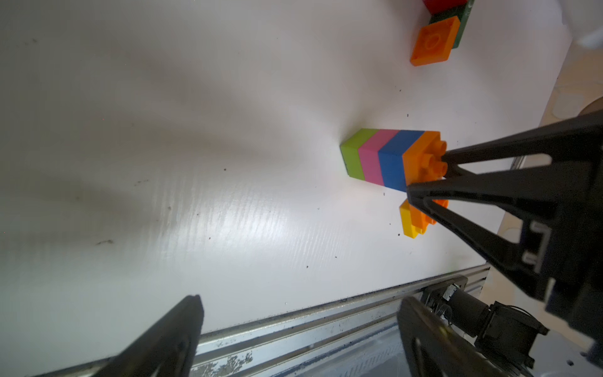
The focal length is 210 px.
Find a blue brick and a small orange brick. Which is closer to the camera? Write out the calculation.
Blue brick: at (390, 153), depth ≈ 15.2 cm
Small orange brick: at (436, 38), depth ≈ 18.9 cm
Compare the depths: 15.2 < 18.9
Answer: blue brick
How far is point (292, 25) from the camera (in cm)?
13.7
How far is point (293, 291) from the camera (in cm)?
19.9
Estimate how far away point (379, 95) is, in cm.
19.5
